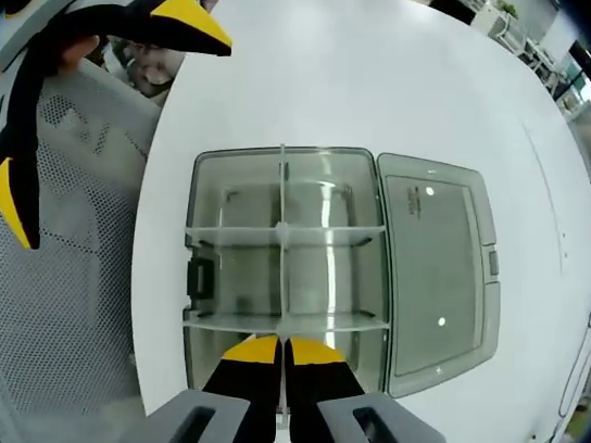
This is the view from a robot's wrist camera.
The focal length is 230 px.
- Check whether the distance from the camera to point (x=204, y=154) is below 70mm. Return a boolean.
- False
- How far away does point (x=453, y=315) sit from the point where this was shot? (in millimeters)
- I'd estimate 130mm.
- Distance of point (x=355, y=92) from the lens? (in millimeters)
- Its depth is about 214mm.
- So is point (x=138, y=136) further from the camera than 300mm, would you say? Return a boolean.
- False
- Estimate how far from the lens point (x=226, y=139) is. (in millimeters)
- It's 196mm away.
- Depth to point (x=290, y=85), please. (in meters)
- Its depth is about 0.216m.
